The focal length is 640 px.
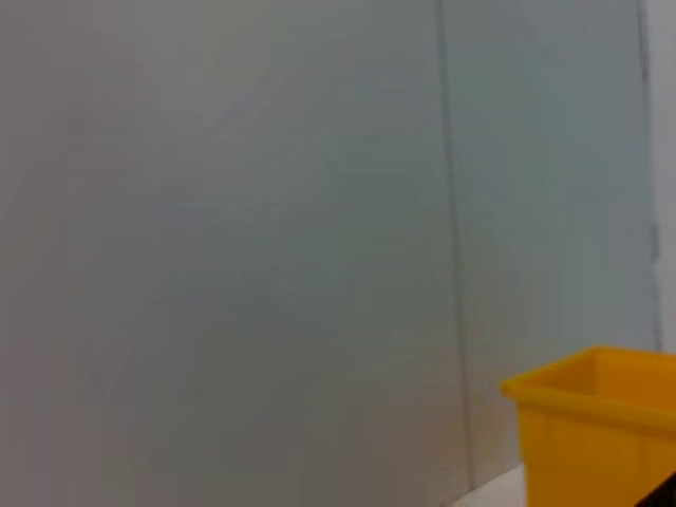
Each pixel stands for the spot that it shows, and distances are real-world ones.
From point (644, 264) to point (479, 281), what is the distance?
0.35 metres

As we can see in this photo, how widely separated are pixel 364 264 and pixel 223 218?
0.409 ft

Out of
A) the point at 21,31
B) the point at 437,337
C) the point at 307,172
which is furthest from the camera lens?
the point at 437,337

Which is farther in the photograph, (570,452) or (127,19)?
(570,452)

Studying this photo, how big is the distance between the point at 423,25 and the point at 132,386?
34.8 cm

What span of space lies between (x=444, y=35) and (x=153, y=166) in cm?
29.0

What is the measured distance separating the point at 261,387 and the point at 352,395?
83 millimetres

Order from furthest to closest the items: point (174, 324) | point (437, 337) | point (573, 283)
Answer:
point (573, 283) → point (437, 337) → point (174, 324)

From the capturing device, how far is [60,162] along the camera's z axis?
1.048ft

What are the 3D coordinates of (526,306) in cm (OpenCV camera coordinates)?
(18.6, 4.8, 61.6)

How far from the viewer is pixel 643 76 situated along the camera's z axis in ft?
2.61

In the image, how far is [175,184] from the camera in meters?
0.36

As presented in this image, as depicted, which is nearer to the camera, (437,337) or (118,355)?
(118,355)

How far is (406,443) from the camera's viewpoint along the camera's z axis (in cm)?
50.2

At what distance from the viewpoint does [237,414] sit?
1.292 ft

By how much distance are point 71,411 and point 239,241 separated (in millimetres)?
132

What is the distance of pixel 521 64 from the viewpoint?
0.61 m

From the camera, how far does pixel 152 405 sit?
0.36m

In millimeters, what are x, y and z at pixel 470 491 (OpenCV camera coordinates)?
(120, 203, 560)

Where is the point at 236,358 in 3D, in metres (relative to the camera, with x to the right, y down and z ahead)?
(-0.058, 0.062, 0.392)

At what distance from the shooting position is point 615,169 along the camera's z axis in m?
0.75

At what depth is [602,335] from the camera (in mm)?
726
